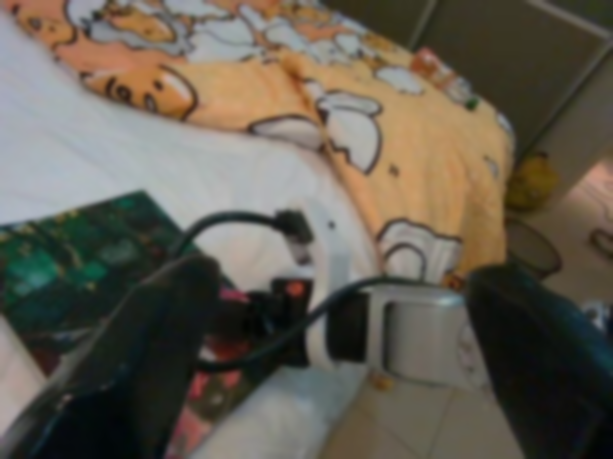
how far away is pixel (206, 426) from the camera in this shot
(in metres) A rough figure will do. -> The camera is 0.24 meters from pixel (206, 426).
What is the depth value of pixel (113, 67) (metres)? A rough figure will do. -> Pixel (113, 67) sits about 0.47 meters away.
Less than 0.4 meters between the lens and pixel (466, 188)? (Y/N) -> N.
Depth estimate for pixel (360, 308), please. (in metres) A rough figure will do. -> 0.25 meters or so.
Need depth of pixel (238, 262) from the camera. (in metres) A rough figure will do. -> Roughly 0.35 meters.
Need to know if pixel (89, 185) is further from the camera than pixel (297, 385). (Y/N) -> Y.
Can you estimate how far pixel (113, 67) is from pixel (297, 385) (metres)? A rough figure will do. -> roughly 0.42 meters
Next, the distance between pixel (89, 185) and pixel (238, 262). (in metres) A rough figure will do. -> It comes to 0.15 meters.
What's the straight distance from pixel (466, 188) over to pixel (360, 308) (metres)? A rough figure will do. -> Looks like 0.41 meters.
